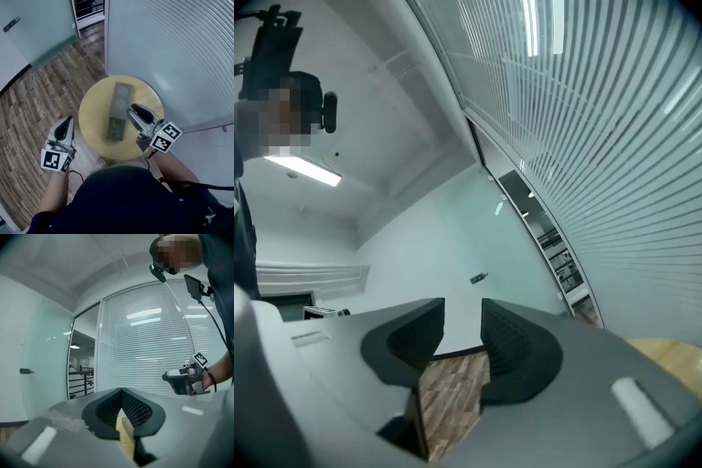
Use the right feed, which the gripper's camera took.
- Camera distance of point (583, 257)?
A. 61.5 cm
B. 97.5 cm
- A
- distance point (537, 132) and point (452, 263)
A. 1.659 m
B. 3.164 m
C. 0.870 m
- A
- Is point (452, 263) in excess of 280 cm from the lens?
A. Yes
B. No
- B
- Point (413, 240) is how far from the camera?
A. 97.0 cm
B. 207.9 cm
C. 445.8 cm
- B
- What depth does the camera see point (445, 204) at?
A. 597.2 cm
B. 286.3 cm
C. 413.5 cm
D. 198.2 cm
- D
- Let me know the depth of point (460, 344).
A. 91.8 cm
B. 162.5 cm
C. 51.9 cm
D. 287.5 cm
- B
